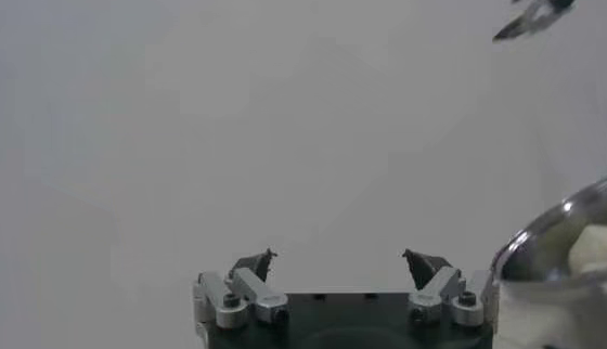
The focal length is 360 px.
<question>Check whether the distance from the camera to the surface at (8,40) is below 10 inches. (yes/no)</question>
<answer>No</answer>
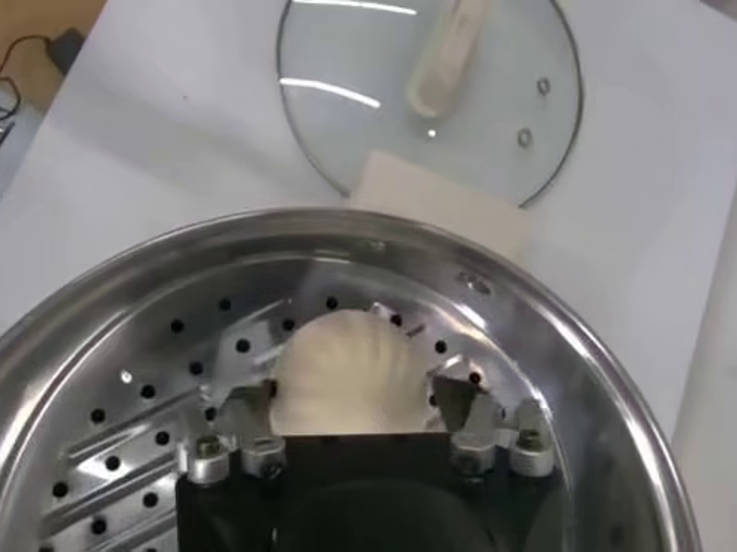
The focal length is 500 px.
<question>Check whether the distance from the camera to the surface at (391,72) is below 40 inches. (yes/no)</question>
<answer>Yes</answer>
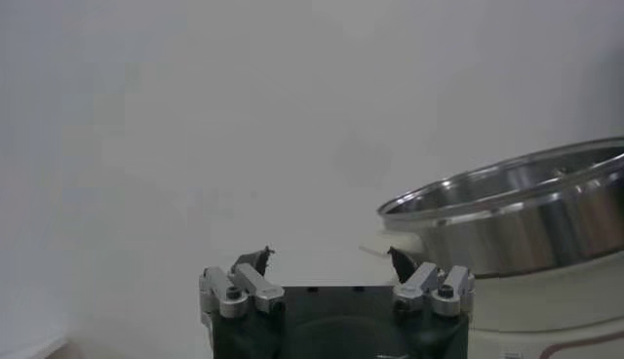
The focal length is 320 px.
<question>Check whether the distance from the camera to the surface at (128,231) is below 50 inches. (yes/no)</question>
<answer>Yes</answer>
